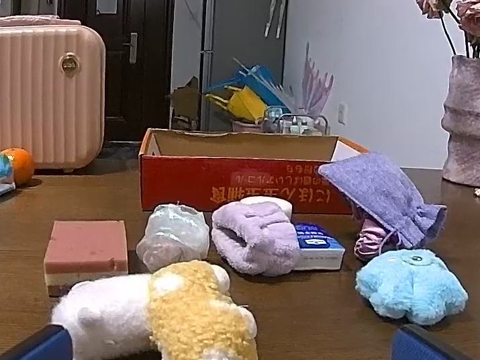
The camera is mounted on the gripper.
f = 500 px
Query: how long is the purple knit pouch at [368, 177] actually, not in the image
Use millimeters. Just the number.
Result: 130
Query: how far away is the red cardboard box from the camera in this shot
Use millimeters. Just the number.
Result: 620
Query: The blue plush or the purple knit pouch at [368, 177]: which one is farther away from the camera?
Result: purple knit pouch
